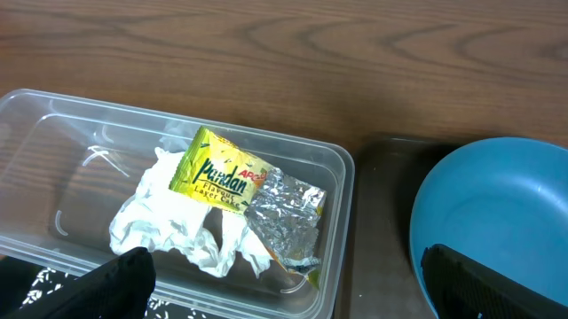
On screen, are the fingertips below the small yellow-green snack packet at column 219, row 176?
Yes
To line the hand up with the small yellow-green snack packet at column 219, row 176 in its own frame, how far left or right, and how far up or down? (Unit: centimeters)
Left 5.5 centimeters; down 4.7 centimeters
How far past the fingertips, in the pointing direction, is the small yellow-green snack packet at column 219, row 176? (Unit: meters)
0.139 meters
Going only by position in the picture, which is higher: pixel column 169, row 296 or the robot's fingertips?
The robot's fingertips
